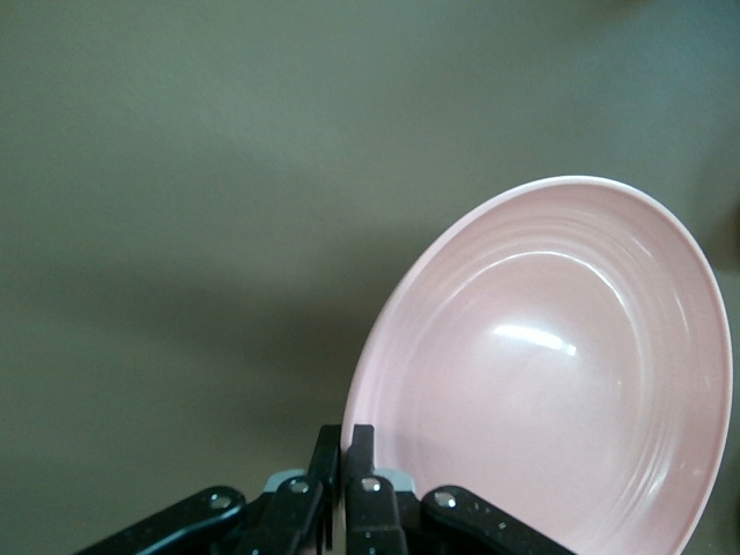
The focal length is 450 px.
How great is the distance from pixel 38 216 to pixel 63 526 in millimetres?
190

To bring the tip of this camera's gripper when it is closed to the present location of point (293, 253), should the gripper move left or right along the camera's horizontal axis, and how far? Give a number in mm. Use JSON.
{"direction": "left", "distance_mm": 41}

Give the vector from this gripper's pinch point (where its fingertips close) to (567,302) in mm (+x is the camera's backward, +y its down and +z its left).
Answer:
(0, -55, -82)

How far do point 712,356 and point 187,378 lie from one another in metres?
0.274

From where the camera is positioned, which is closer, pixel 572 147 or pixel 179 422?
pixel 179 422

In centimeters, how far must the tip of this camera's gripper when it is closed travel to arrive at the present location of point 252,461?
16.7

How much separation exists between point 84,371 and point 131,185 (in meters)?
0.114

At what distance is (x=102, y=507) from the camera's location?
280 millimetres

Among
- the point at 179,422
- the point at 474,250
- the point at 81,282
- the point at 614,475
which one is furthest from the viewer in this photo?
the point at 179,422

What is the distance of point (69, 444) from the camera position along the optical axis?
10.59 inches

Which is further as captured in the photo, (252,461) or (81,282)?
(252,461)

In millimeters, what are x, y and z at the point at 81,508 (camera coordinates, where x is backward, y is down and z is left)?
(-277, 141, 182)

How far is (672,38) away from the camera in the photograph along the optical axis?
33.8cm

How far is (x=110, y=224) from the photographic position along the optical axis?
10.09 inches

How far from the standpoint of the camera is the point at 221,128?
10.40 inches

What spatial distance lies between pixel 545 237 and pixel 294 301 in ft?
0.585

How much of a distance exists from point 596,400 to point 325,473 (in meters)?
0.110

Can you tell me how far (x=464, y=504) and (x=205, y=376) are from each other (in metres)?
0.220

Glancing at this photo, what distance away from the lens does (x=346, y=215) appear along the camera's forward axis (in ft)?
0.960

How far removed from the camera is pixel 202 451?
0.958ft

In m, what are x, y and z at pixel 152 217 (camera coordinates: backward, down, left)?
(-0.262, -0.038, 0.130)

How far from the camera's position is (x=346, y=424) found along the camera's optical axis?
0.487 ft

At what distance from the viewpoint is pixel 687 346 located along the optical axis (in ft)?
0.562

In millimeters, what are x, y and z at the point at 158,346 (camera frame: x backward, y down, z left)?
(-274, 39, 132)

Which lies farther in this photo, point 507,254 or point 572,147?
point 572,147

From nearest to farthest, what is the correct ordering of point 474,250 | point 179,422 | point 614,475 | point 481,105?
point 474,250, point 614,475, point 179,422, point 481,105

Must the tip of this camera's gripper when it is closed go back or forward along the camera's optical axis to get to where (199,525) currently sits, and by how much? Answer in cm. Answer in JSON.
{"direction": "back", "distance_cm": 6.3}
